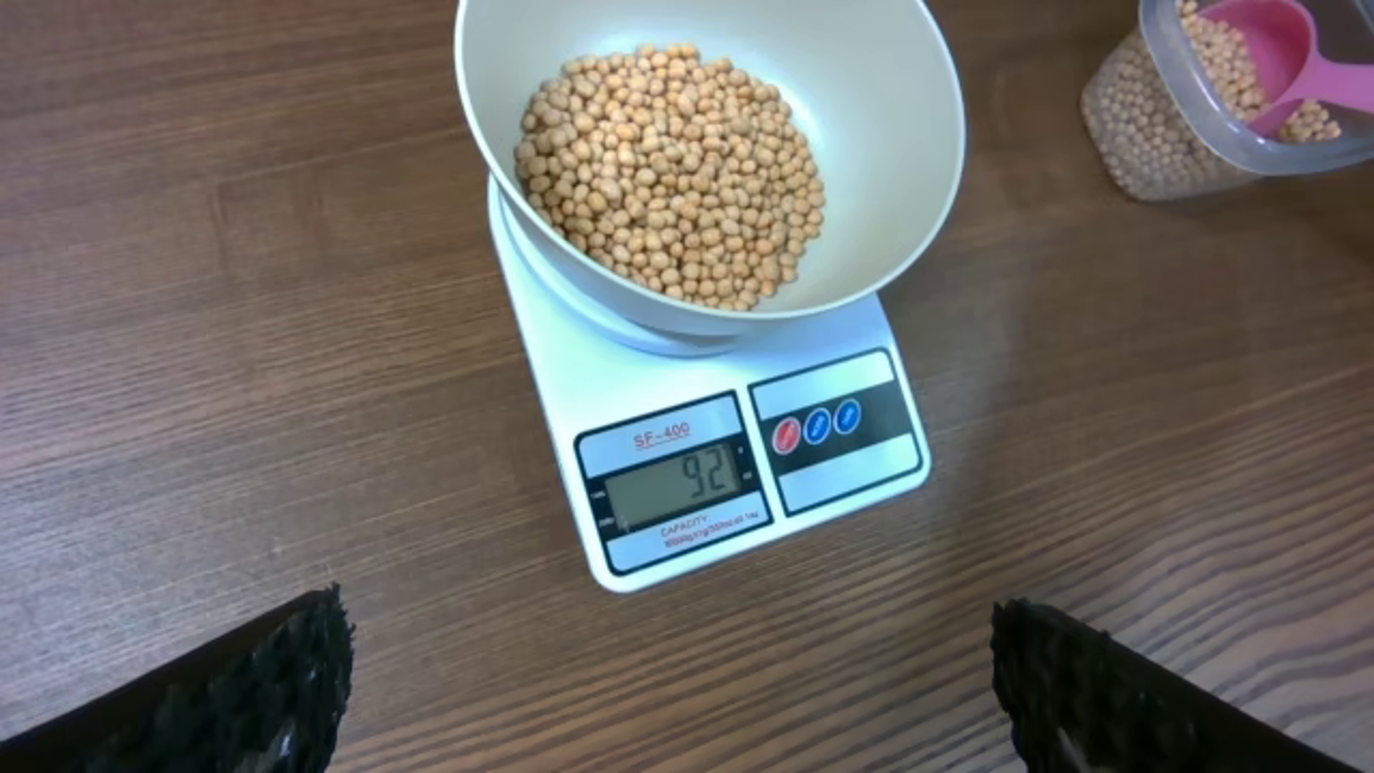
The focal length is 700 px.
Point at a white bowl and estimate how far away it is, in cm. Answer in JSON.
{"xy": [855, 61], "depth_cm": 27.1}
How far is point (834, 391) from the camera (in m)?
0.290
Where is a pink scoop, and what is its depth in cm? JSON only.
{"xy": [1299, 76], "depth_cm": 32.0}
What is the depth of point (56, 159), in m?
0.264
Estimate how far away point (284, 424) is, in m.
0.258
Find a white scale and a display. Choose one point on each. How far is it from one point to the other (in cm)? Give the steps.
White scale: pixel (726, 447), depth ≈ 27.5 cm
Display: pixel (694, 479), depth ≈ 27.0 cm
Gap across the image ≈ 1.7 cm
Depth gap = 27.5 − 27.0 = 0.5 cm
Total distance = √(gap across the image² + depth gap²) = √(1.7² + 0.5²) = 1.8 cm
